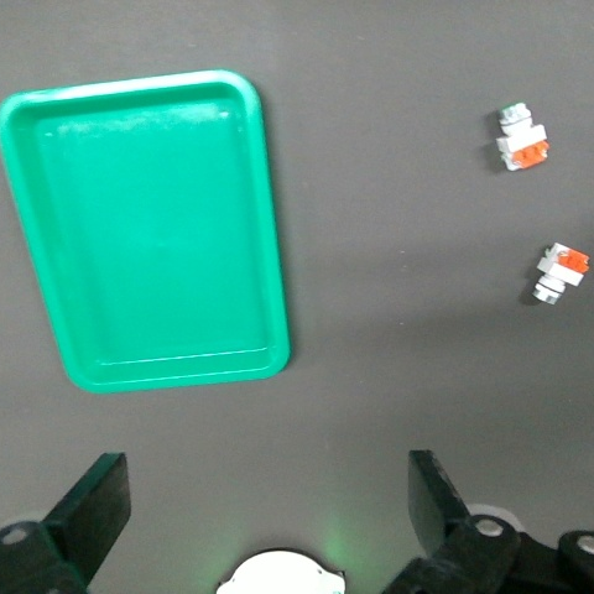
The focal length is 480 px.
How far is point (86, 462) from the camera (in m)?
0.635
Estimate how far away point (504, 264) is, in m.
0.545
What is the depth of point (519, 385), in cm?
59.7
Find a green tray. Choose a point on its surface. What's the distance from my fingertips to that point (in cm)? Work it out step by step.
Where the fingertips would meet: at (270, 483), depth ≈ 16.4 cm
Green tray: at (139, 178), depth ≈ 51.2 cm
Ahead = object depth − fingertip depth = 51.2 − 16.4 = 34.8 cm
Right of the fingertips ≈ -16.3 cm
Down from the fingertips ≈ -19.5 cm
Distance = √(ahead² + right² + down²) = √(34.8² + (-16.3)² + (-19.5)²) = 43.1 cm
